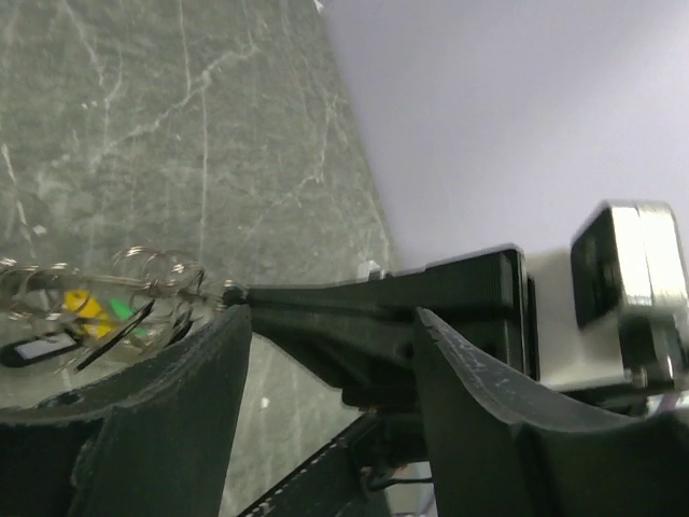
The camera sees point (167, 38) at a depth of 0.494 m.
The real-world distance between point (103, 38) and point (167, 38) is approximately 0.087 m.
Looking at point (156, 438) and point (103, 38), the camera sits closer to point (156, 438).
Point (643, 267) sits 0.157 m from the camera.
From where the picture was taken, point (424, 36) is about 0.827 m away.
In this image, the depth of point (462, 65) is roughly 0.799 m.
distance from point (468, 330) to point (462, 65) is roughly 0.725 m
